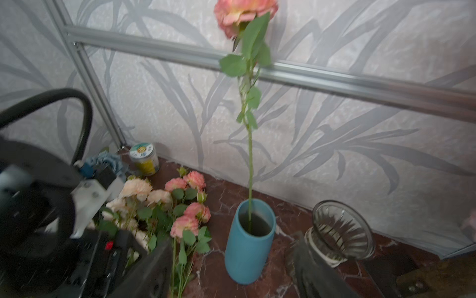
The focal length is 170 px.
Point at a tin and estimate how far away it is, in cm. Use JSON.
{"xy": [144, 160], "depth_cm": 56.7}
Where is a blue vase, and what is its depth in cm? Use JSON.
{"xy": [249, 239], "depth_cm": 27.0}
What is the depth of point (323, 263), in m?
0.073
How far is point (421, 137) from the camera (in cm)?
35.3
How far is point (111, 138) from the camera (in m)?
0.720
